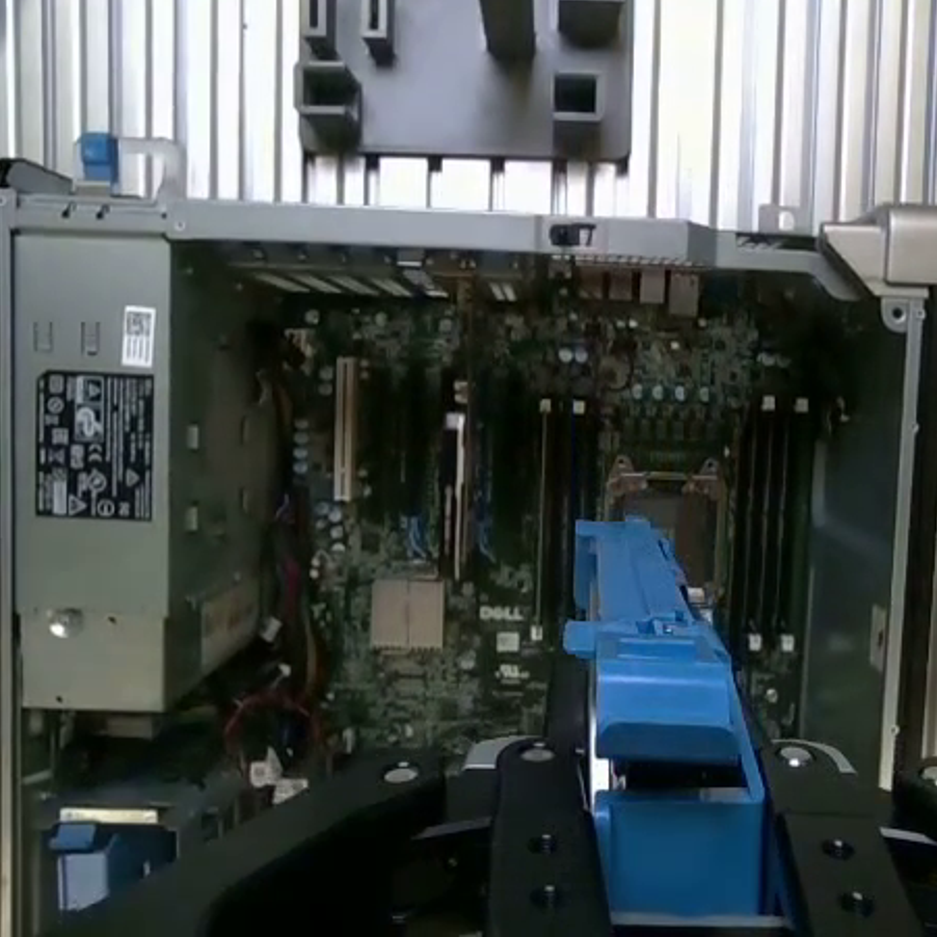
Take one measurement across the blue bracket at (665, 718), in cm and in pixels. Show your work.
Physical span ≈ 2.2 cm
Endpoints: (595, 731), (741, 705)
Span in pixels = √((741 - 595)² + (731 - 705)²) = 148 px
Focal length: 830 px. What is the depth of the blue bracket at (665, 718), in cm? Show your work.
Distance from the camera = focal length · physical span / span in pixels = 830 · 2.2 / 148 = 12.3 cm
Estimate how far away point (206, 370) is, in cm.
39.6
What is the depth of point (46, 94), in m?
0.502
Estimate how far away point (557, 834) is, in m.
0.097
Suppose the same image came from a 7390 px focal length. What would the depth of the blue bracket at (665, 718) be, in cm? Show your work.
Distance from the camera = focal length · physical span / span in pixels = 7390 · 2.2 / 148 = 109.9 cm
